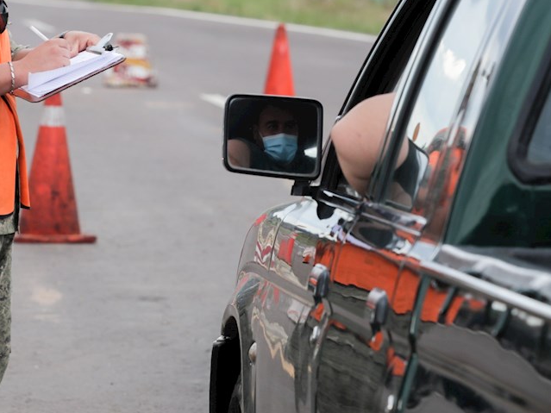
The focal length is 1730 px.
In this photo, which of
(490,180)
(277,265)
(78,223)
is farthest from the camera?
(78,223)

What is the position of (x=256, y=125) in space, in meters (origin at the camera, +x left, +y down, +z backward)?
(0.04, -0.19, -4.06)

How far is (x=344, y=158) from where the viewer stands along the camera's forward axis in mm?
3715

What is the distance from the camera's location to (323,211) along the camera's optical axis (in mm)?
3843

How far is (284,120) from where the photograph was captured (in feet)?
13.3

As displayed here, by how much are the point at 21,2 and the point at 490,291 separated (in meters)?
36.6

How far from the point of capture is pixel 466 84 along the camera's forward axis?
2.98m

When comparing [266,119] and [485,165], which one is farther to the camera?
[266,119]

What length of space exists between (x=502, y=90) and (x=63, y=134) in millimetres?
7980

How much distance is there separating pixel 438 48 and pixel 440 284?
0.81 meters

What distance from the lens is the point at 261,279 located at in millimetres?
4121

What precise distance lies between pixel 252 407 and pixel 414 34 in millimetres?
947

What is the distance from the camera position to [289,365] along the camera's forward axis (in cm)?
358

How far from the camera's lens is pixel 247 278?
4.31 m

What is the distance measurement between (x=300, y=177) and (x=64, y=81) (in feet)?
3.92

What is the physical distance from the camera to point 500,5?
298 centimetres

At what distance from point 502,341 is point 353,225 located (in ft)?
3.61

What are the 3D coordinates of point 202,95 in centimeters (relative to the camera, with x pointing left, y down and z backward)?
(85, -129, -2011)

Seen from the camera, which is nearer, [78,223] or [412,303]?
[412,303]

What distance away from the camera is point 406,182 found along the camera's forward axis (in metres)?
3.27

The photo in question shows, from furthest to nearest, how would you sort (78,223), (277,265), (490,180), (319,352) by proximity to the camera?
(78,223) > (277,265) > (319,352) > (490,180)

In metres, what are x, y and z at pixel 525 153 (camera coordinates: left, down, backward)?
(-0.40, -0.09, -2.80)

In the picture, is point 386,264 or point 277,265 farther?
point 277,265
